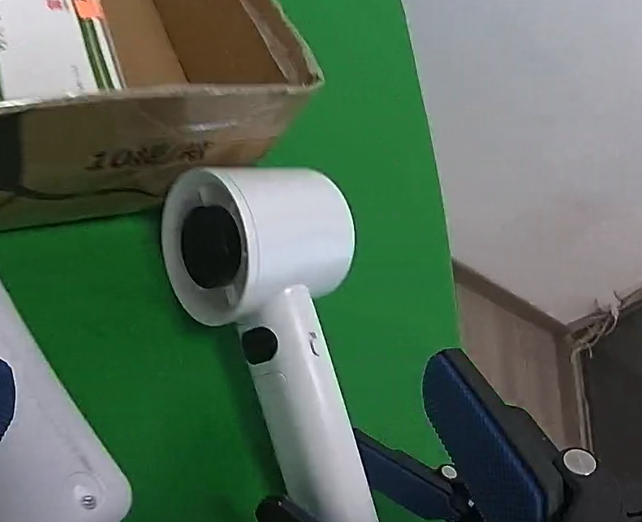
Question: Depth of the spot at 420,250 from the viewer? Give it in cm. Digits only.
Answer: 36.3

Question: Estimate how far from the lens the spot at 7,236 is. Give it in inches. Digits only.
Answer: 6.8

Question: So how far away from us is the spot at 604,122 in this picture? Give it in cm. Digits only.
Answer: 120.6

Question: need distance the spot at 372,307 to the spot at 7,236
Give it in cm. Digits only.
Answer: 21.2

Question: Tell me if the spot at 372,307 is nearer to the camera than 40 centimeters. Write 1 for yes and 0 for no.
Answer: 1

